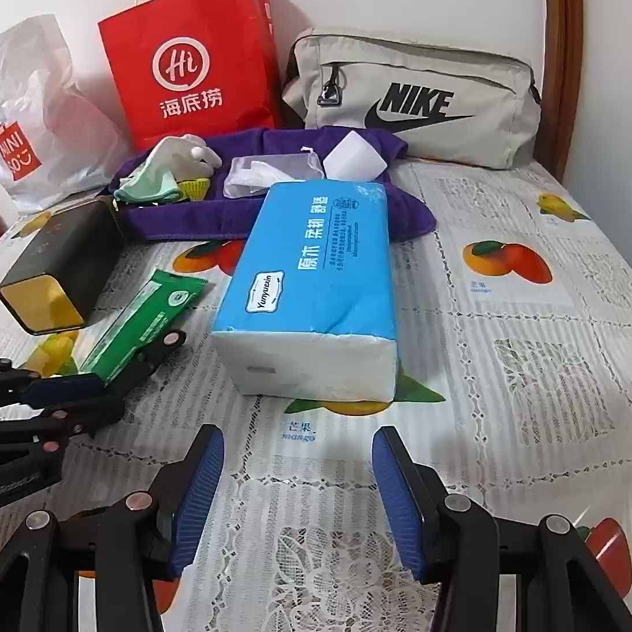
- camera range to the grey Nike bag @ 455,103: 338mm
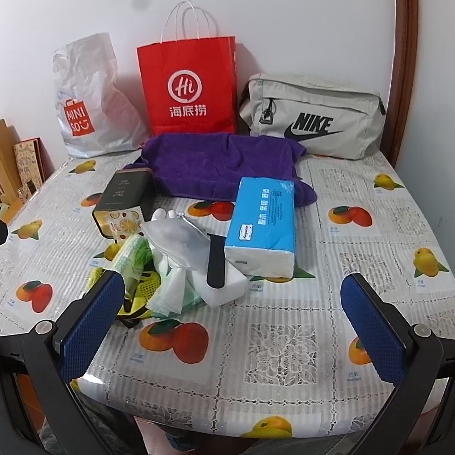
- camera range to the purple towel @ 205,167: 551mm
